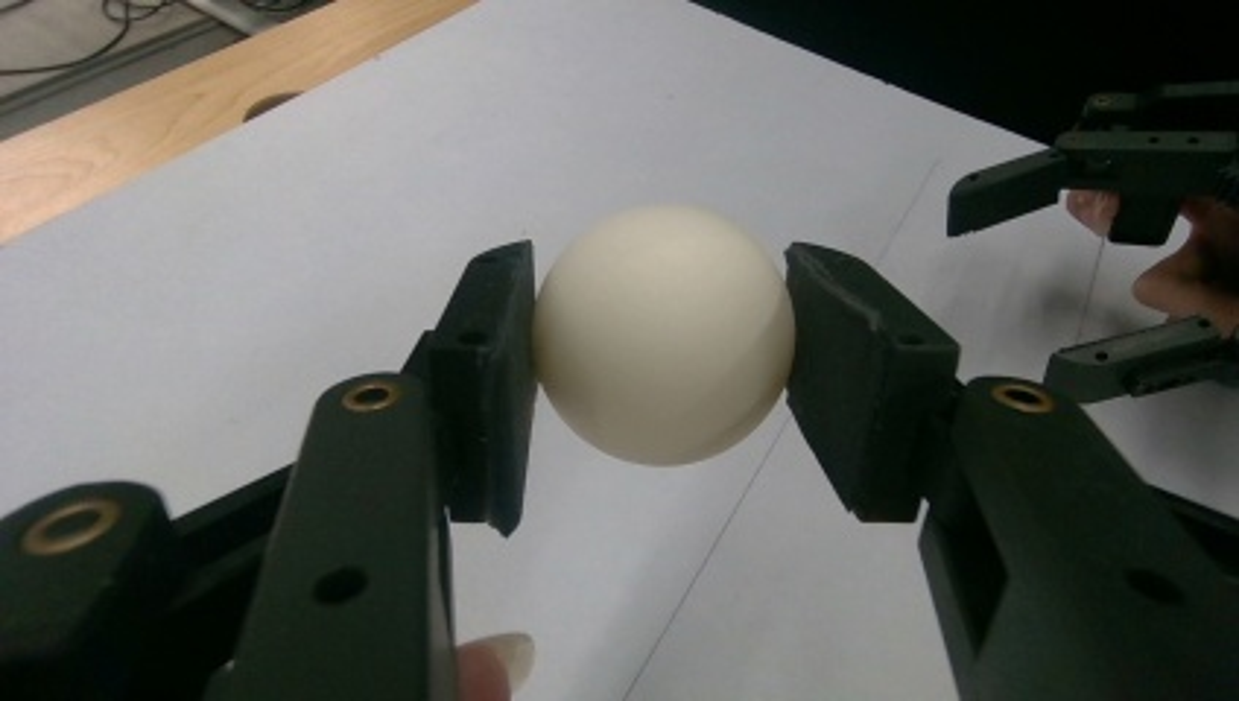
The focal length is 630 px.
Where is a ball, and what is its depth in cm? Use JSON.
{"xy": [664, 328], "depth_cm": 9.9}
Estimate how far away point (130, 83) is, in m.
1.40
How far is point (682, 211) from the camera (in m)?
0.11
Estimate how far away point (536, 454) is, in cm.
22.5
